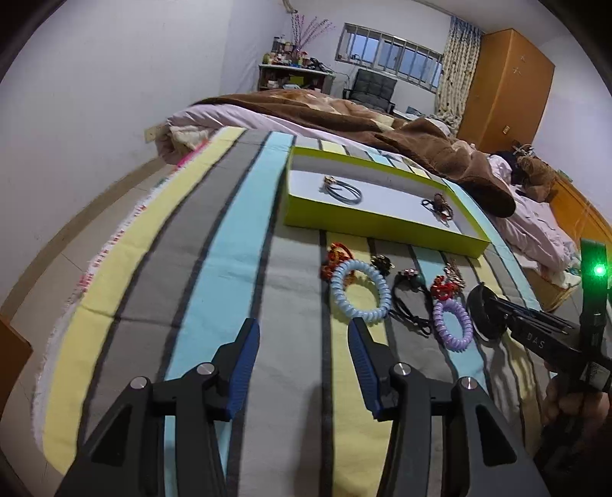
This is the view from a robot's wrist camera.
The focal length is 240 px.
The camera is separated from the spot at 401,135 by 69.3 cm.
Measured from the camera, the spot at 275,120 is 59.5 cm away.
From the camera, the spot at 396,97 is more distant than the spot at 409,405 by 193.1 cm.
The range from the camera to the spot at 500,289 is 23.2 cm.
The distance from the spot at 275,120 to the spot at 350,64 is 230.0 cm.
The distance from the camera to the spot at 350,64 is 188.2 cm.
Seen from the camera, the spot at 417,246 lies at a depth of 25.2 cm.
